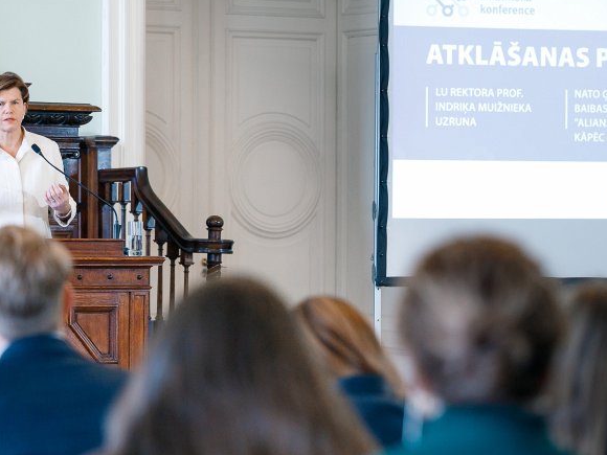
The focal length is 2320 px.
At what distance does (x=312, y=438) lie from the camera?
8.58 ft

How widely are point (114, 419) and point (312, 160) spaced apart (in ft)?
37.3

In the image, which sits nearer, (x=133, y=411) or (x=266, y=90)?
(x=133, y=411)

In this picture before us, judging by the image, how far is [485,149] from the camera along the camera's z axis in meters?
10.3

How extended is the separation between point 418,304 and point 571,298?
1.02 m

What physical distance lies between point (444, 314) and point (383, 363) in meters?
2.00

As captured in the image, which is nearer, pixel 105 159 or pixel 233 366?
pixel 233 366

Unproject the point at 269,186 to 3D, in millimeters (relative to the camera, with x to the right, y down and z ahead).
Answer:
(-201, -241, 13695)

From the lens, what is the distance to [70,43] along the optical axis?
11.8 meters

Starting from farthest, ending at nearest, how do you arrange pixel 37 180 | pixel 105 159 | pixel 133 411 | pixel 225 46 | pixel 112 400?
pixel 225 46 → pixel 105 159 → pixel 37 180 → pixel 112 400 → pixel 133 411

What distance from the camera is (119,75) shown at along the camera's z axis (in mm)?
11854

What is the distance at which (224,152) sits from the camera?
44.5 ft

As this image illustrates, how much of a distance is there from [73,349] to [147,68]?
9141 millimetres

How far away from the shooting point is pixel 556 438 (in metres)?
3.05

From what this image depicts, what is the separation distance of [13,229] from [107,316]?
12.4ft

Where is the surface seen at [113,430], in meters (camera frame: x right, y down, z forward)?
(-0.21, 0.22, 2.56)

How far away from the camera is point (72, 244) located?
820 centimetres

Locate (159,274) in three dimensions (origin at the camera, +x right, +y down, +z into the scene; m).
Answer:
(-0.64, 0.21, 10.39)

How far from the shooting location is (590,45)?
10.5m

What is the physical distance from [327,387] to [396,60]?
24.8 ft

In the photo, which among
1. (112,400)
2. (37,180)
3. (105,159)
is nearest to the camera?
(112,400)

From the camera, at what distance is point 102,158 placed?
1134cm

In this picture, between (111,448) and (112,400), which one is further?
(112,400)
